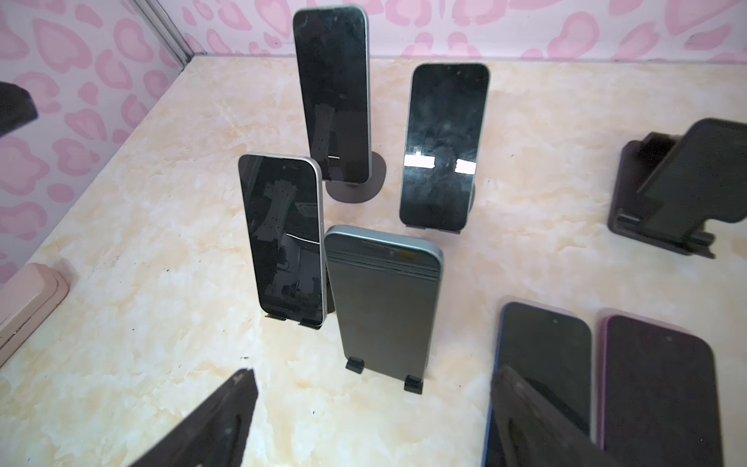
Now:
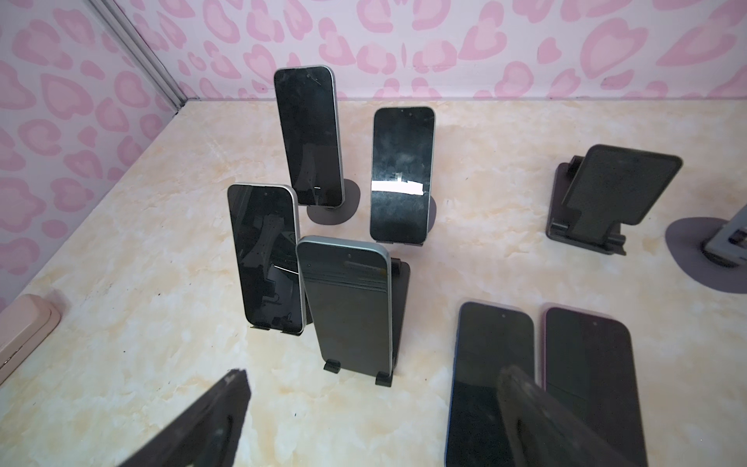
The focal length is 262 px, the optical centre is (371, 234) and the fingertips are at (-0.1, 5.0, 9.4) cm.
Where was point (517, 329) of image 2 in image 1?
[571, 337]
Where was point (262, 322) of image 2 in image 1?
[278, 311]
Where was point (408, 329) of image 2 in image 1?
[440, 327]
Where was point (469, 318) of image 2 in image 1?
[514, 321]
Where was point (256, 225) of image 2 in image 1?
[267, 193]
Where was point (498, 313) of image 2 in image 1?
[548, 318]
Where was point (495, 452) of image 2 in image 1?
out of view
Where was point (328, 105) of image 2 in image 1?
[358, 57]
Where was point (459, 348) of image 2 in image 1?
[500, 354]
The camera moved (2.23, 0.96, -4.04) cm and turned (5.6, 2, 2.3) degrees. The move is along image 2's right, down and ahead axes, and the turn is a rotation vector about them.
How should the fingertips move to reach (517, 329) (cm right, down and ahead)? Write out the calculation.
In image 1: (571, 337)
Lens distortion: small
Without the rotation = (571, 337) rotated by (-5.6, -2, -2.3) degrees = (569, 356)
Shift in x = 569 − 517 = 52 px
Pixels from centre = 569 − 371 = 198 px
Depth = (focal length × move right − pixels from centre × move ahead) ÷ shift = (262 × 2.23 − 198 × (-4.04)) ÷ 52 = (584.26 − (-799.92)) ÷ 52 = 1384.18 ÷ 52 = 26.6 cm
Right of the camera ≈ 14.9 cm
Down from the camera ≈ 9.0 cm
Offset = (right, down, depth) − fingertips = (14.9, 9.0, 26.6) − (-0.1, 5.0, 9.4) = (15.0, 4.0, 17.2) cm
Between the fingers? no
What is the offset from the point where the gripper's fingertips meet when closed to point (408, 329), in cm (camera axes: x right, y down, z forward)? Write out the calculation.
In image 1: (440, 327)
Lens distortion: small
Without the rotation = (440, 327) rotated by (-5.6, -2, -2.3) degrees = (437, 353)
Shift in x = 437 − 408 = 29 px
Pixels from centre = 437 − 371 = 66 px
Depth = (focal length × move right − pixels from centre × move ahead) ÷ shift = (262 × 2.23 − 66 × (-4.04)) ÷ 29 = (584.26 − (-266.64)) ÷ 29 = 850.9 ÷ 29 = 29.3 cm
Right of the camera ≈ 4.2 cm
Down from the camera ≈ 9.9 cm
Offset = (right, down, depth) − fingertips = (4.2, 9.9, 29.3) − (-0.1, 5.0, 9.4) = (4.3, 4.9, 19.9) cm
Between the fingers? no
